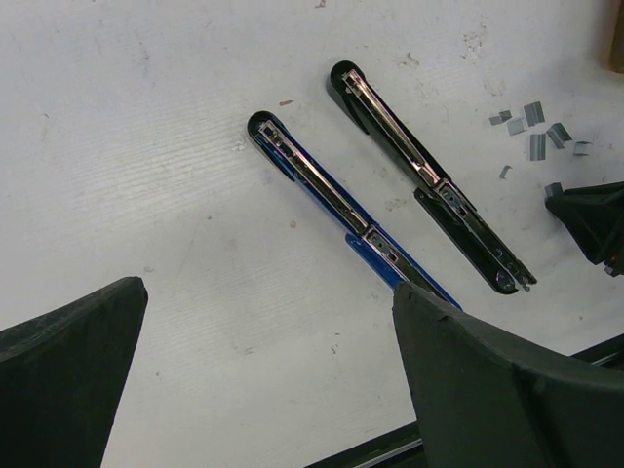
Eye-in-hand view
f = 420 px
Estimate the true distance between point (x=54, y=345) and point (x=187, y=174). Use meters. 0.297
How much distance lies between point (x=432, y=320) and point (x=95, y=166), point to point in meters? 0.331
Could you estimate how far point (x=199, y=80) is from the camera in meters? 0.361
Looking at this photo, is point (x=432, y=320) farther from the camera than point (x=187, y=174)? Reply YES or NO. NO
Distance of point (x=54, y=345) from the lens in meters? 0.086
